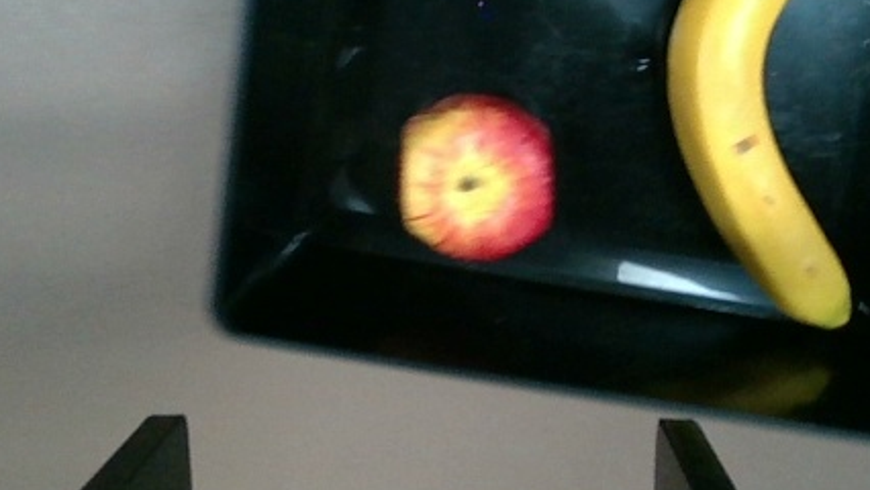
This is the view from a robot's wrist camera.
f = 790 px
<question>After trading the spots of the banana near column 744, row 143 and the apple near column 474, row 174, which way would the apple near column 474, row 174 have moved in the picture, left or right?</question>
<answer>right</answer>
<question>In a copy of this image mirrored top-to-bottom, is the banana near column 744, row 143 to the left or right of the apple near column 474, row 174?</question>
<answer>right</answer>
